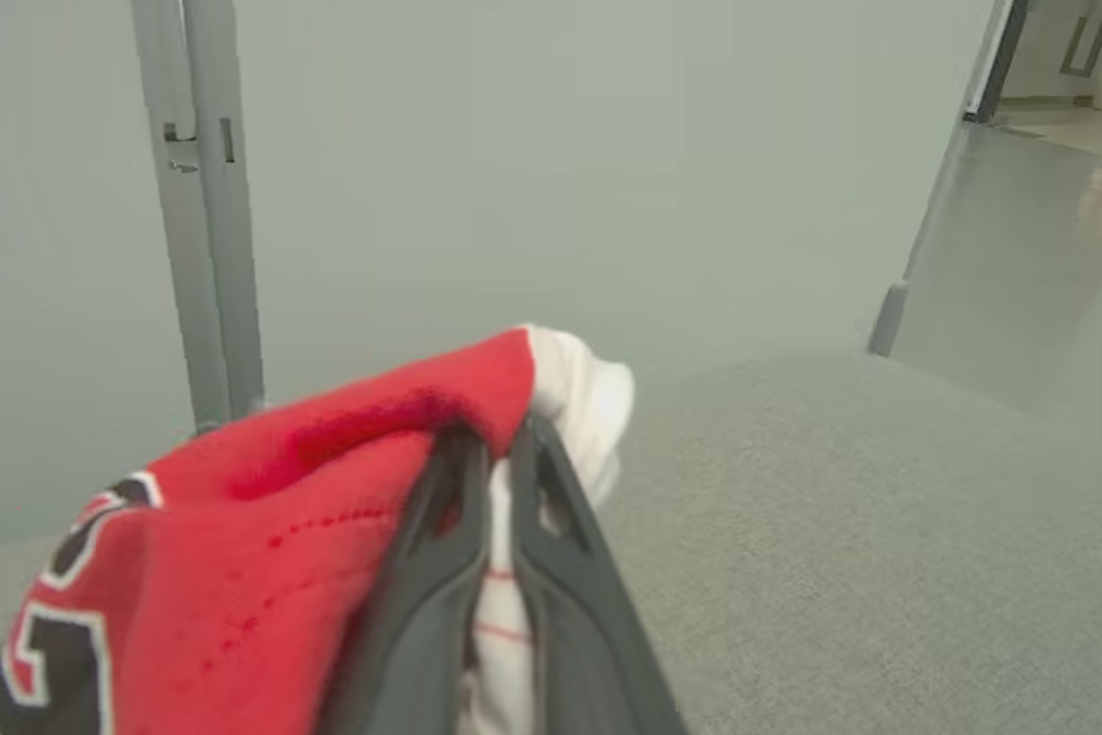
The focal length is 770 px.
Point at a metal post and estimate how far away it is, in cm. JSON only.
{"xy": [197, 139], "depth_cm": 59.7}
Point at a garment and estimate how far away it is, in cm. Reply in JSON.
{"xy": [208, 611], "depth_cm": 7.3}
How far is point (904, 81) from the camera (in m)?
0.952
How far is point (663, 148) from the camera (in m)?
0.820
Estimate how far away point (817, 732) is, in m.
0.295
